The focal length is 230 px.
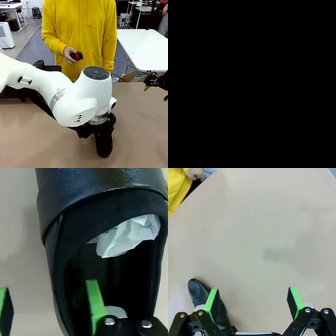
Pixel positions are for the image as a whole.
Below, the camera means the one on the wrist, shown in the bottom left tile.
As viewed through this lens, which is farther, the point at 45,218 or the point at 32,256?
the point at 32,256

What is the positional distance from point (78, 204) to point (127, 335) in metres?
0.063

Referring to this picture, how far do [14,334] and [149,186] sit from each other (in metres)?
0.207

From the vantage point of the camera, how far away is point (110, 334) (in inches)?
3.78

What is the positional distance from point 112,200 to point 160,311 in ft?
0.679

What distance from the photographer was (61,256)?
0.102 m

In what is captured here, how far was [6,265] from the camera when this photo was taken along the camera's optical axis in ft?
0.647

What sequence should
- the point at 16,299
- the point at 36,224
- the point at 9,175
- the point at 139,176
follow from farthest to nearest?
the point at 16,299 > the point at 36,224 > the point at 9,175 > the point at 139,176

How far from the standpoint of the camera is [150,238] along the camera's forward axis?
0.117 m

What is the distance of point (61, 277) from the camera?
0.352 feet

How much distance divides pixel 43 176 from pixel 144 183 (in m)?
0.050

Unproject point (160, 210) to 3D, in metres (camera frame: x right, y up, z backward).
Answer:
(0.035, 0.018, -0.099)

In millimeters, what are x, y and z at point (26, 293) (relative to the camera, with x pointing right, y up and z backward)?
(-54, -40, -213)

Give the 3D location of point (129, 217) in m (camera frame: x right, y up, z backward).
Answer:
(0.019, 0.014, -0.094)

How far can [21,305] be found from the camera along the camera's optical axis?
0.218 m

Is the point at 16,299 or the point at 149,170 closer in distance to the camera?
the point at 149,170

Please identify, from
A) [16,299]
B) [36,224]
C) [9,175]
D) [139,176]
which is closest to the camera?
[139,176]

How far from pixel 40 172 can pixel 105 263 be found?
6.9cm

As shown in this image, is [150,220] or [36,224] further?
[36,224]

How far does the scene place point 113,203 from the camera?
0.093m

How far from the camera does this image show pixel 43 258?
7.93 inches

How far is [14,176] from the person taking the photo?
168 mm
